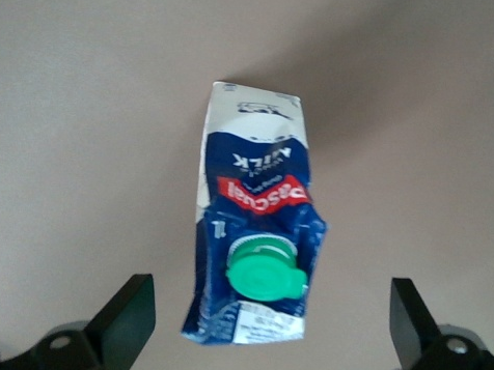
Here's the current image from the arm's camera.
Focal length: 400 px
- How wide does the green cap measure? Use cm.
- 3.0 cm or so.
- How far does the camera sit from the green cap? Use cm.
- Depth: 17.8 cm.
